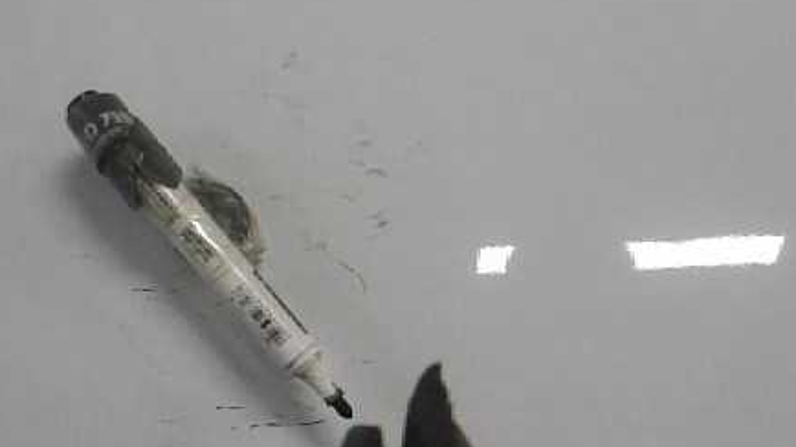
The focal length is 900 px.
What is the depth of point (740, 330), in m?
0.317
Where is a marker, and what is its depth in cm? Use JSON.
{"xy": [120, 145], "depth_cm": 29.2}
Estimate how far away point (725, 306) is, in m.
0.318
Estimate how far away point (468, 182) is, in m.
0.321
